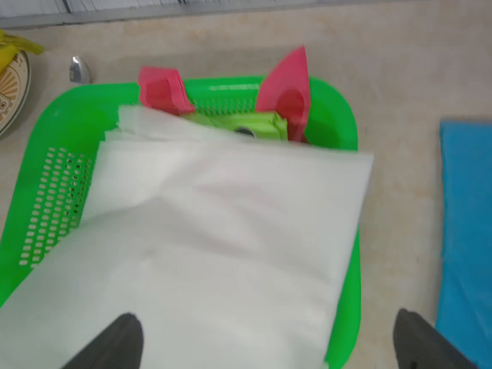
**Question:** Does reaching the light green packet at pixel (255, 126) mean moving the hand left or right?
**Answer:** Left.

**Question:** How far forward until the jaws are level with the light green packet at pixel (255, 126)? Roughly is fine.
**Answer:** About 9 in.

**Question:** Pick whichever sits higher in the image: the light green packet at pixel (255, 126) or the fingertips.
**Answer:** The light green packet at pixel (255, 126).

